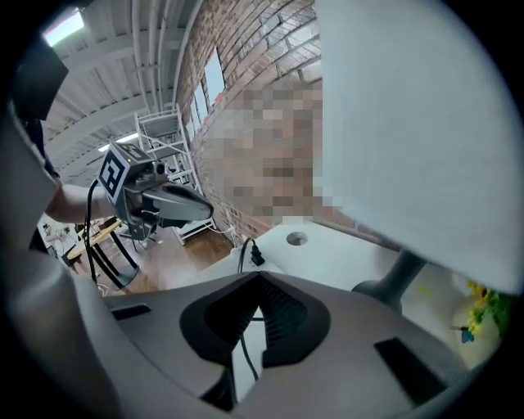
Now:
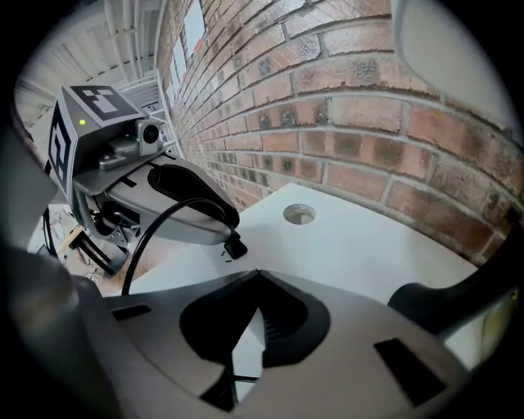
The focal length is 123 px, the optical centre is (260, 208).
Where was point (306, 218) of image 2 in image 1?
[303, 241]
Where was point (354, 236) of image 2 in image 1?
[332, 252]
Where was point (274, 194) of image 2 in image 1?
[281, 224]
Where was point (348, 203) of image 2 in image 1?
[332, 230]
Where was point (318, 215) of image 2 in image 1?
[310, 239]
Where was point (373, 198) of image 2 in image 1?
[349, 226]
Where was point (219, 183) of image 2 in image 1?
[233, 212]
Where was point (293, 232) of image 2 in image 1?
[294, 251]
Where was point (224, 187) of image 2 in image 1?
[238, 216]
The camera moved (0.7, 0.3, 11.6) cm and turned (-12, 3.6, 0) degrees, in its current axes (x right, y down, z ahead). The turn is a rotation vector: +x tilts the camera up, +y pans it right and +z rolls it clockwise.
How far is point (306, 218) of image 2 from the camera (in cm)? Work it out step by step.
Match in image 1: (303, 241)
Lens distortion: small
Corrected for the turn = (303, 241) rotated by (12, -3.6, 0) degrees = (293, 214)
Disparity in x = 293 - 306 = -13 px
Pixels from centre = 293 - 260 = 33 px
Depth = (focal length * move right - pixels from centre * move ahead) / disparity = (123 * 0.7 - 33 * 11.6) / (-13) = (86.1 - 382.8) / (-13) = -296.7 / (-13) = 22.8 cm
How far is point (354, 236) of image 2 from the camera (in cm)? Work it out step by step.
Match in image 1: (332, 252)
Lens distortion: too large to triangulate
Depth by eye: about 15.1 cm
